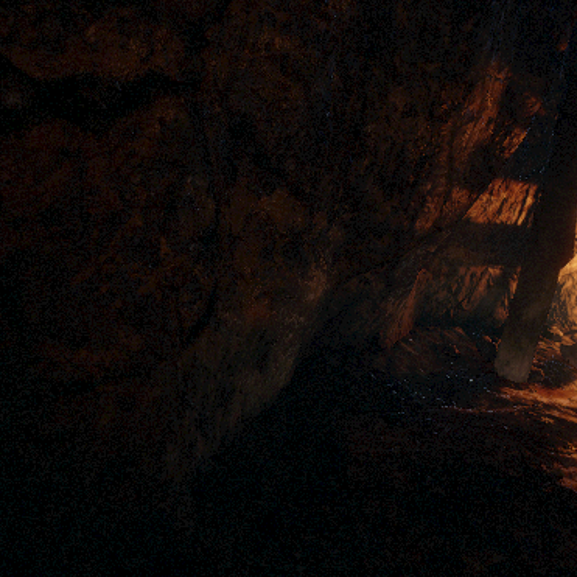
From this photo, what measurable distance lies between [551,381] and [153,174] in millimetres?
4141

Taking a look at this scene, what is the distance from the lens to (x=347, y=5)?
2765mm

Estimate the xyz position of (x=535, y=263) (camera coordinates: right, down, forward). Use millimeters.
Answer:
(2163, -218, 4180)

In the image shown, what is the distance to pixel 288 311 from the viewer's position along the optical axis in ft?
11.3

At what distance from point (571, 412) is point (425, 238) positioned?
1914 mm

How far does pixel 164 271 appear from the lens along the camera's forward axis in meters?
2.34

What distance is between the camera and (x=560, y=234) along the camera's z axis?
402cm

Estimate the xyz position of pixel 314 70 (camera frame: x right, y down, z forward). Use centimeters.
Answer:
(16, -122, 277)

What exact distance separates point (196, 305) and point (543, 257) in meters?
3.11

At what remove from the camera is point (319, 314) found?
4.09m

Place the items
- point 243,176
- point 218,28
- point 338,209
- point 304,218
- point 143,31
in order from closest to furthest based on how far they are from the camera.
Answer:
1. point 143,31
2. point 218,28
3. point 243,176
4. point 304,218
5. point 338,209

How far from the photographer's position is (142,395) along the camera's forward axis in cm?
217

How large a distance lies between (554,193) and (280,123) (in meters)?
2.58

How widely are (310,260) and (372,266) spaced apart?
859 millimetres

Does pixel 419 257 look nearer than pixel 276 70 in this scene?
No

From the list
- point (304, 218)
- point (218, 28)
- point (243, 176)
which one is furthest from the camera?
point (304, 218)

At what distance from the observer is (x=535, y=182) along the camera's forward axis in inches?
214

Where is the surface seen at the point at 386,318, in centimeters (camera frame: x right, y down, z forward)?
(91, 27, 448)

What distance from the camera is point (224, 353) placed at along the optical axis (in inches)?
115

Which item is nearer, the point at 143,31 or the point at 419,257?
the point at 143,31

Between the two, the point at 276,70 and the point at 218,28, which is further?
the point at 276,70

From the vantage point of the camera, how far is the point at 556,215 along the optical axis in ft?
13.2

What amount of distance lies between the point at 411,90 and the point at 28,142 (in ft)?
8.23
